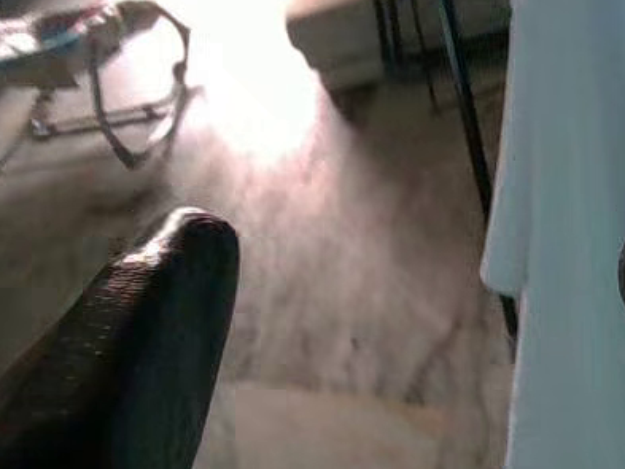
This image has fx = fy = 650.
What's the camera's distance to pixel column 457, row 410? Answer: Pixel column 457, row 410 sits about 32.8 in away.
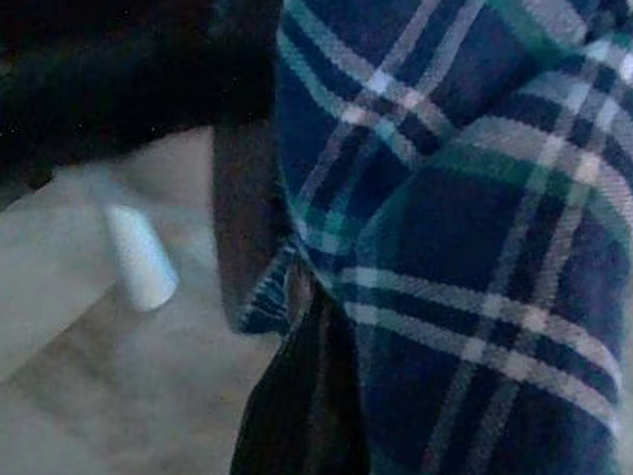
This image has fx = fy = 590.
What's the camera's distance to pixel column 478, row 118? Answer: Pixel column 478, row 118 sits about 2.4 in away.
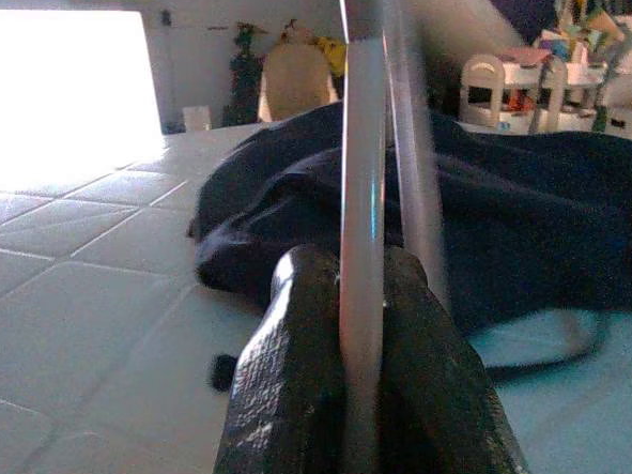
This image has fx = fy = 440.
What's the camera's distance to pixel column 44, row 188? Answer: Pixel column 44, row 188 sits about 16.5 in away.
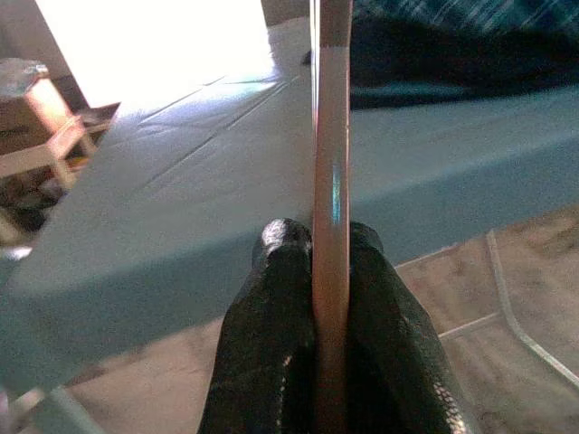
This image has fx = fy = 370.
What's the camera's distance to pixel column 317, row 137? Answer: Pixel column 317, row 137 sits about 3.0 in away.
